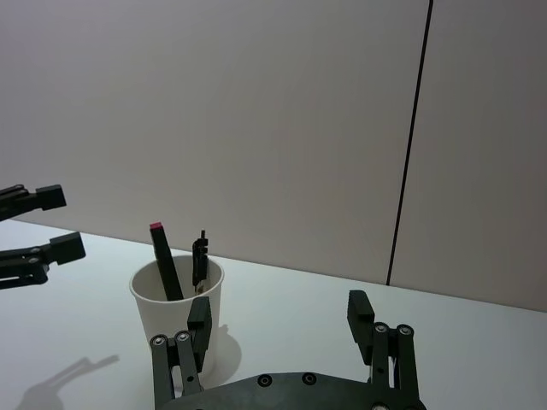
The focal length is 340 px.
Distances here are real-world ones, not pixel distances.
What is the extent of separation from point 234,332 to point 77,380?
0.577ft

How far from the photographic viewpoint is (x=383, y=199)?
480 millimetres

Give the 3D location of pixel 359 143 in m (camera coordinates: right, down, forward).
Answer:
(0.122, -0.085, 0.464)

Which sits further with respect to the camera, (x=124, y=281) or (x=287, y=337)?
(x=124, y=281)

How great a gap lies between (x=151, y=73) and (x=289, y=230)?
0.329m

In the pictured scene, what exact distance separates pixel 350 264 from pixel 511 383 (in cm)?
23.9

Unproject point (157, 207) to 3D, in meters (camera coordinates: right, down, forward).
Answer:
(-0.205, 0.003, 0.609)

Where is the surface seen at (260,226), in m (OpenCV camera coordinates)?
(-0.018, 0.035, 0.558)

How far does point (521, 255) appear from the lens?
0.446 m

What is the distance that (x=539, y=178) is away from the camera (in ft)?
1.343

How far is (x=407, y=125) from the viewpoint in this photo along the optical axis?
437 mm

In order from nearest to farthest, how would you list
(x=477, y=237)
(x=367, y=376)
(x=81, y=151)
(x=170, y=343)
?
(x=170, y=343) → (x=367, y=376) → (x=477, y=237) → (x=81, y=151)

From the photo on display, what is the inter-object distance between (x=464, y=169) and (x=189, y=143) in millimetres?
403

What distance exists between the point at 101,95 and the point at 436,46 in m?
0.511

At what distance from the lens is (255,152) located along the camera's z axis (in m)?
0.517

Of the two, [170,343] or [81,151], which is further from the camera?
[81,151]

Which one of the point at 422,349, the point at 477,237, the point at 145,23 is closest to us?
the point at 422,349

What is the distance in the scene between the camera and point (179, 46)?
0.496 metres

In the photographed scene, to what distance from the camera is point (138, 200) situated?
617 mm

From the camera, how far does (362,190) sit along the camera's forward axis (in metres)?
0.486

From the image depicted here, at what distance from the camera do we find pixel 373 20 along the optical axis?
0.409m

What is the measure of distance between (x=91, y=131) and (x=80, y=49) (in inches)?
5.27

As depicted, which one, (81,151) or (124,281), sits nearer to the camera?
(124,281)
